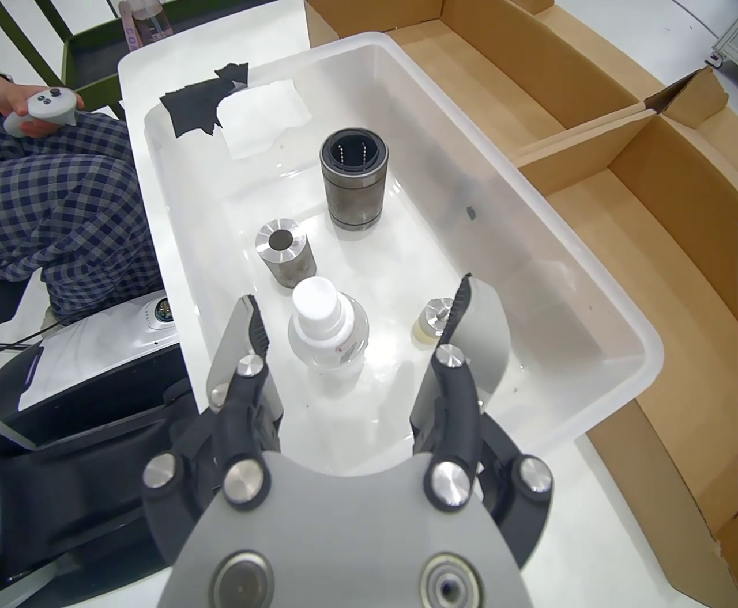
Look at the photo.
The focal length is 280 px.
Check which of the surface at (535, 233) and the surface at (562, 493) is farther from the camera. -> the surface at (562, 493)
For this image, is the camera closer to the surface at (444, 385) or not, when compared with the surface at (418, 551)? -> no
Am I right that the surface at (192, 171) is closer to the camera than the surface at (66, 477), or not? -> yes
